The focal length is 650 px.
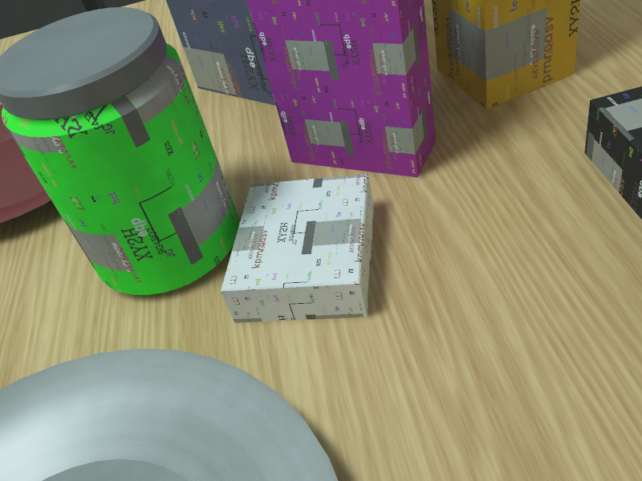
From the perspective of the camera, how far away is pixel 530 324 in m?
0.30

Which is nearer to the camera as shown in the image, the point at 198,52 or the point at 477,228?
the point at 477,228

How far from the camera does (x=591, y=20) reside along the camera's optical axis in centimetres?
48.9

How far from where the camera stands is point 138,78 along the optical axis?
289 millimetres

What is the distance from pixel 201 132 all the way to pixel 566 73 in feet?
0.84

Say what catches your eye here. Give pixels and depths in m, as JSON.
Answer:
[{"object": "jar", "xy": [119, 147], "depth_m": 0.294}]

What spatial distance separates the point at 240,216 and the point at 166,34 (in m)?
0.30

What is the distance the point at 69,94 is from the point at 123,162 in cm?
3.8

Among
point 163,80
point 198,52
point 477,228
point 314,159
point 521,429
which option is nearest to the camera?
point 521,429

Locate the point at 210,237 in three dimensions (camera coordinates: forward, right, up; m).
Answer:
(0.353, -0.060, 0.002)

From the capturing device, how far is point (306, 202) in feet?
1.17

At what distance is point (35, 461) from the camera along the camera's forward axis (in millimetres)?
291

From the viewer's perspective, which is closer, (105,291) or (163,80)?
(163,80)

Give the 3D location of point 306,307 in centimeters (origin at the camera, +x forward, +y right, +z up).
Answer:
(32.2, -0.7, -3.3)

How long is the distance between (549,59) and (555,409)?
250 mm

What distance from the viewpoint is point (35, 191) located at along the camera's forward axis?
45.8 centimetres

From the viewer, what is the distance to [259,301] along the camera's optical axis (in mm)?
323

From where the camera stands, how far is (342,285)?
30.8cm
